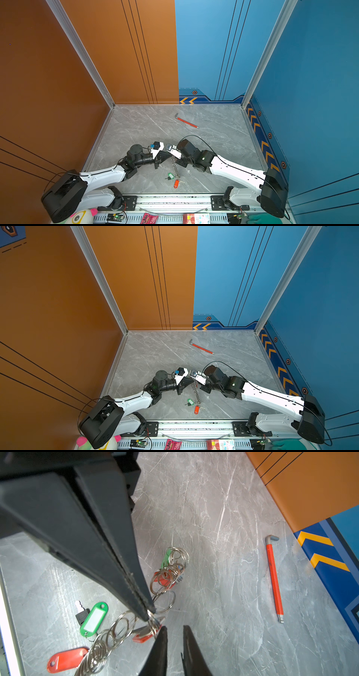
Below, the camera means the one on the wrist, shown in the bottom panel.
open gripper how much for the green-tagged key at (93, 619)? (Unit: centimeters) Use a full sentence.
The physical width of the green-tagged key at (93, 619) comes out to 2.4 centimeters.

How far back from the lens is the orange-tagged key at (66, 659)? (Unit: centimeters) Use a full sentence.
Measured from the camera, the orange-tagged key at (66, 659) is 18.0 centimeters away.

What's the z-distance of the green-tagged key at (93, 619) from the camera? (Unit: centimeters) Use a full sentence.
Along the camera's viewing axis, the green-tagged key at (93, 619) is 19.6 centimeters out.

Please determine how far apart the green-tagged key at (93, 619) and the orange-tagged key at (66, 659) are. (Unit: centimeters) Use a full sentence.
The 3D distance between the green-tagged key at (93, 619) and the orange-tagged key at (66, 659) comes to 5.7 centimeters.

